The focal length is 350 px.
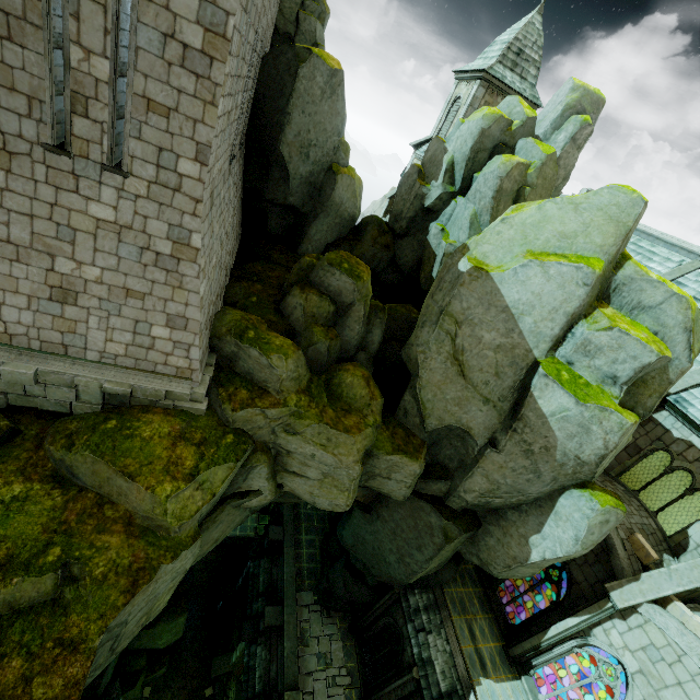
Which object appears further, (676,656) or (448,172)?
(448,172)

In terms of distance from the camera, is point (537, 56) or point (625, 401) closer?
point (625, 401)

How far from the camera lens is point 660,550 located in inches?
544

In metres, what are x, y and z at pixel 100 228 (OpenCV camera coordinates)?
(-5.32, -2.60, 7.45)

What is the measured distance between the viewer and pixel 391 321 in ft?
54.5

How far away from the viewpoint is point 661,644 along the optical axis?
36.9 feet

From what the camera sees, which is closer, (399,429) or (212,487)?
(212,487)

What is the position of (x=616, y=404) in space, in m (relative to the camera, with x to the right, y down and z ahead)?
(7.51, 1.53, 9.87)

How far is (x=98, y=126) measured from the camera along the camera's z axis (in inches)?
260

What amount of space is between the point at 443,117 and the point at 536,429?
3025 cm

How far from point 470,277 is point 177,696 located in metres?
31.5

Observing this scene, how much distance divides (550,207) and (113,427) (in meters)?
13.8

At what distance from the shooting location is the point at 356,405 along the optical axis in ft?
39.8

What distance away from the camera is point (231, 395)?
10.1m

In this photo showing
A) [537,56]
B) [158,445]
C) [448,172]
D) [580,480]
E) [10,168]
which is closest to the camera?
[10,168]

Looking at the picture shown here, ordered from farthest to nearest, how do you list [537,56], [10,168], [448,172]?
[537,56] → [448,172] → [10,168]

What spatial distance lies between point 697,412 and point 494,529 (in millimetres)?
9966

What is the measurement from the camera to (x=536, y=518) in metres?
11.6

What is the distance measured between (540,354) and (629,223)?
14.4ft

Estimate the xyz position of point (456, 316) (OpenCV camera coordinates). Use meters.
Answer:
(3.49, -1.09, 11.45)

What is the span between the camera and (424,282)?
19062mm

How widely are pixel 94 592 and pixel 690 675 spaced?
16.4m

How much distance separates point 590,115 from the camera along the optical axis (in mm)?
17766
